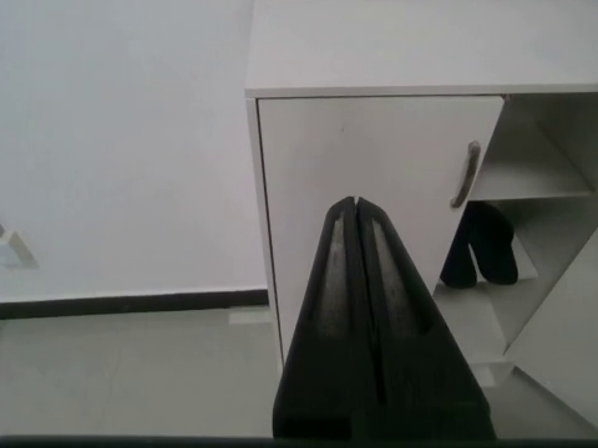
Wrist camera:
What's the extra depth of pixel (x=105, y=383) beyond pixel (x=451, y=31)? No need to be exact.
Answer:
My estimate is 20 inches.
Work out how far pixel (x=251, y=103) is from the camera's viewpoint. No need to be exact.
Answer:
It's about 15 inches away.
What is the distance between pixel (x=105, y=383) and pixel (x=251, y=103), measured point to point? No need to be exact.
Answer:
About 35 inches, straight-line.
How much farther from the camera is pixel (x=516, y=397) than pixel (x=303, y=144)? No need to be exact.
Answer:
About 21 inches.
